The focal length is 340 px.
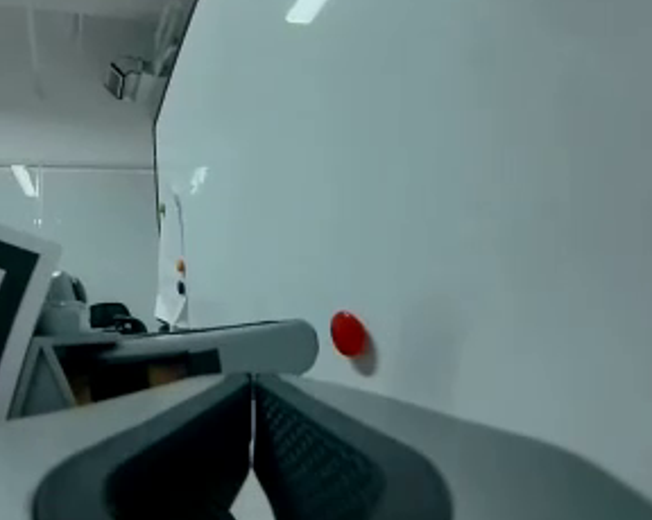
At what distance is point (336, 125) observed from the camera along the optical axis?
0.226 metres

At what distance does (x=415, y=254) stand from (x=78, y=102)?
321.1 centimetres

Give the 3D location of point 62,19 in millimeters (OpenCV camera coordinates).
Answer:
(-2304, -2177, 2024)

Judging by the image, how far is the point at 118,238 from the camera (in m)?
2.433

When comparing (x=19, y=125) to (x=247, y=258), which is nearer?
(x=247, y=258)

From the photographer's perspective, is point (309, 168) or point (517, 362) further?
point (309, 168)

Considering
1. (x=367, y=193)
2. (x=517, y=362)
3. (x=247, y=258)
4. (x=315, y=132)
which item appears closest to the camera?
(x=517, y=362)

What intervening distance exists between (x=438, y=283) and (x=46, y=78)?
11.039 ft

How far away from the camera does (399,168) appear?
0.620 feet

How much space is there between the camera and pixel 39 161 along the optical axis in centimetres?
203.0

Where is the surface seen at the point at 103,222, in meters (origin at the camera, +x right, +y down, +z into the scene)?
(-1.779, -0.270, 2.357)

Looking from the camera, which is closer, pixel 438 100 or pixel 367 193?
pixel 438 100

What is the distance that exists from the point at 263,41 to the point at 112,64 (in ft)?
9.330

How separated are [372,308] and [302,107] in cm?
16.2

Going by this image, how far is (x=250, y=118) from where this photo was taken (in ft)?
1.089

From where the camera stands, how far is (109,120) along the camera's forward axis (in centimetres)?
238.8

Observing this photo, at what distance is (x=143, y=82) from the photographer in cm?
235.3

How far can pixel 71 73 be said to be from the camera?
214.2cm

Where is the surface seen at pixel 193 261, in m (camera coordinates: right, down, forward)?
(-0.226, 0.005, 0.559)

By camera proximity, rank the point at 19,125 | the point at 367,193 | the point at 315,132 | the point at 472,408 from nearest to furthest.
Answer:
1. the point at 472,408
2. the point at 367,193
3. the point at 315,132
4. the point at 19,125

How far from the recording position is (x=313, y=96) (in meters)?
0.241

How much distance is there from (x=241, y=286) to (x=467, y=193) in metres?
0.292

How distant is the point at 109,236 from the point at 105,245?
84 millimetres
